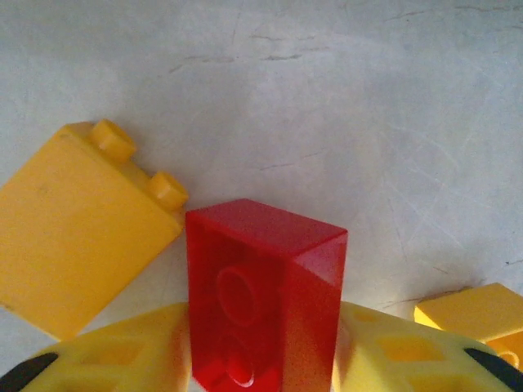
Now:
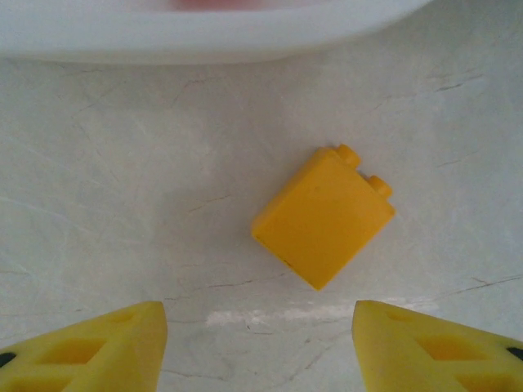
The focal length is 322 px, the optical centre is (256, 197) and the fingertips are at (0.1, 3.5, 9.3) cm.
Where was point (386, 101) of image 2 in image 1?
[188, 65]
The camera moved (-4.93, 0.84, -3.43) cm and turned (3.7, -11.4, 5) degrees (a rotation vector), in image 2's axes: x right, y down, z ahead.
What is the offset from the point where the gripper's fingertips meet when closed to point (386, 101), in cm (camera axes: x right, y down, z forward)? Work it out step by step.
In image 1: (188, 65)
Lens distortion: small
Corrected for the turn = (188, 65) rotated by (-3.7, 11.4, -5) degrees = (244, 95)
Disparity in x = 244 - 386 = -142 px
Pixels from centre = 244 - 256 = -12 px
Depth = (focal length · move right - pixels from centre · move ahead) / disparity = (322 · (-4.93) - (-12) · (-3.43)) / (-142) = (-1587.46 - 41.16) / (-142) = -1628.62 / (-142) = 11.5 cm
Right of the camera = (x - centre x) · depth / focal length = (386 - 256) · 11.5 / 322 = 4.6 cm
Down from the camera = (y - centre y) · depth / focal length = (101 - 197) · 11.5 / 322 = -3.4 cm
From the fingertips = (right, down, depth) - fingertips = (4.6, -3.4, 11.5) - (0.1, 3.5, 9.3) = (4.5, -6.9, 2.2) cm
Between the fingers? no
